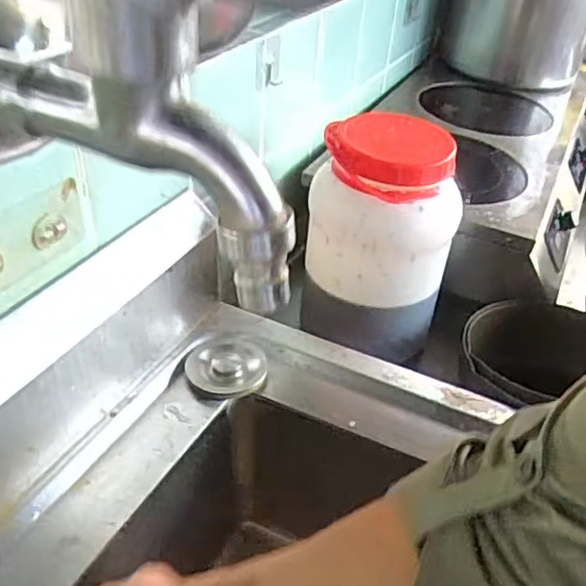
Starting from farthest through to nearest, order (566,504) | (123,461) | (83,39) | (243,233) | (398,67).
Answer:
1. (398,67)
2. (123,461)
3. (566,504)
4. (243,233)
5. (83,39)

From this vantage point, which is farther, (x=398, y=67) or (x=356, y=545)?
(x=398, y=67)

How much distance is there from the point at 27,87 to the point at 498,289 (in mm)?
715

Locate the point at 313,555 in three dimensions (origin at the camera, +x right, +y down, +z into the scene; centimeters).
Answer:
(1.3, 17.2, 40.3)

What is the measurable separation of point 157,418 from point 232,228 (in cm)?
48.7

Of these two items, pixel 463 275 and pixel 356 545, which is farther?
pixel 463 275

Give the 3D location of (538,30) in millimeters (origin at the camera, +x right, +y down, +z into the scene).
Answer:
(419, -446, 1078)

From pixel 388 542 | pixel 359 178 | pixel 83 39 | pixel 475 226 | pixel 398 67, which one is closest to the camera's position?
pixel 83 39

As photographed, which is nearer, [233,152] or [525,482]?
[233,152]

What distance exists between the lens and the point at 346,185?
680mm

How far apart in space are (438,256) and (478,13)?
663mm

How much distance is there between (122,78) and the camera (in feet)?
0.51

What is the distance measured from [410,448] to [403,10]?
73.9cm

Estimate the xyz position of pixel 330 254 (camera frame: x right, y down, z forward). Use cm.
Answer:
(4.3, -4.2, 70.4)

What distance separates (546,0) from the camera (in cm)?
104.2

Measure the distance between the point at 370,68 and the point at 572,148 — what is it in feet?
1.21

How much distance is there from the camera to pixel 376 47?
41.76 inches

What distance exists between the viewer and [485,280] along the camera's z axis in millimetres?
810

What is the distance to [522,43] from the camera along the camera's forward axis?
109.0 centimetres

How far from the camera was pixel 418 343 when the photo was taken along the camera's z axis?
759 millimetres

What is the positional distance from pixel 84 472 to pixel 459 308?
1.669 ft

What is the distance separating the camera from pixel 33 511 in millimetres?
533

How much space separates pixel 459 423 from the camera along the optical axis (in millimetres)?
622
